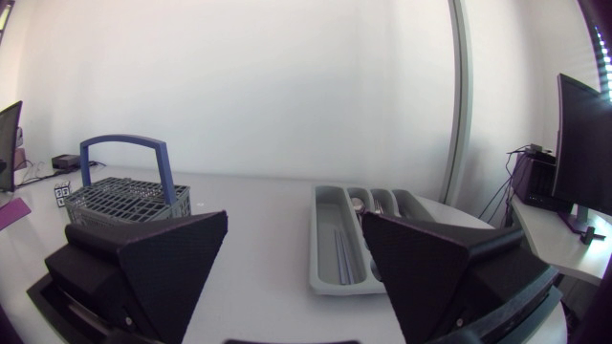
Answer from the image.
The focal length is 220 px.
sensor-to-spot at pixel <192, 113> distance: 75.9 centimeters
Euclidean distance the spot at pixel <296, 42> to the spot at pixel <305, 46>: 3.5 centimeters
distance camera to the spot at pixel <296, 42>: 71.3 centimeters
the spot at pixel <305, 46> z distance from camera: 71.7 centimeters
